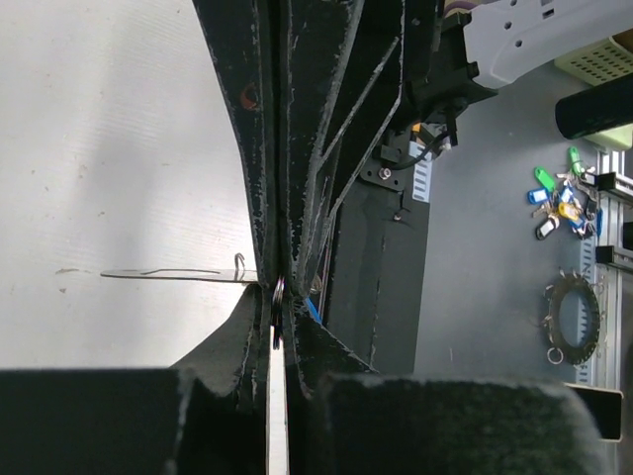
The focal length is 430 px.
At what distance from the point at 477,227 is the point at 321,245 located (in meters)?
0.519

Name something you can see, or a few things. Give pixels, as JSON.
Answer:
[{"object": "wire ring", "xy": [278, 313]}]

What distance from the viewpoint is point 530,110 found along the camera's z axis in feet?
2.265

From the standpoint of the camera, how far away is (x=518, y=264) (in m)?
0.642

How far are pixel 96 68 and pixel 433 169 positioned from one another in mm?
409

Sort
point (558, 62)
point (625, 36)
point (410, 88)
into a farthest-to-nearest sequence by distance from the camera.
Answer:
point (558, 62)
point (625, 36)
point (410, 88)

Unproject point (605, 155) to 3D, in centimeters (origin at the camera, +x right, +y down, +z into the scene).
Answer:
(50.3, -14.2, 78.5)

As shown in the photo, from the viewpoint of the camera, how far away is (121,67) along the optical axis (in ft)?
1.247

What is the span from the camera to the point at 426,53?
0.144 metres

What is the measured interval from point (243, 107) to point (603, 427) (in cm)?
81.1

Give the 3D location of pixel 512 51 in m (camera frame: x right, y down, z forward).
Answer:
(0.172, -0.163, 0.392)

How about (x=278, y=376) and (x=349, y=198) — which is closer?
(x=278, y=376)

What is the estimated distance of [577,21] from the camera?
35.5 cm

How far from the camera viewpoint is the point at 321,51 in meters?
0.098

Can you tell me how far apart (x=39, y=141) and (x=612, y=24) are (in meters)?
0.464

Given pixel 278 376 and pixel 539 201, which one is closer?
pixel 278 376

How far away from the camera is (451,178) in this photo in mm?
590

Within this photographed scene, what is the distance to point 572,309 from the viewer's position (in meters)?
0.694
